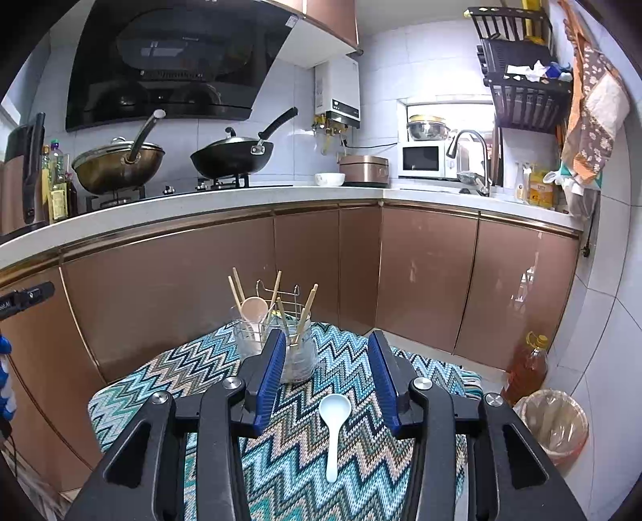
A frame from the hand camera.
Determine the distance from the white spoon at (334, 429) to the oil bottle at (526, 368).
Answer:
around 84 cm
What is the distance between the camera and the oil bottle at (526, 368)?
Answer:
around 66 cm
Is the zigzag-patterned mat at (168, 377) more distant from the camera than 30 cm? Write 1 for yes and 0 for no.
Answer:
1
How far is the zigzag-patterned mat at (168, 377) from pixel (402, 110)?
Answer:
around 187 cm
how far between pixel (361, 151) and pixel (452, 180)
Answer:
around 69 cm
Determine whether pixel (361, 151) or the white spoon at (334, 429) is closer to the camera.
Answer:
the white spoon at (334, 429)
How far is pixel (425, 254) to pixel (141, 227)?
Answer:
around 102 cm
Quick one: depth of pixel (141, 227)?
Answer:
around 40 cm
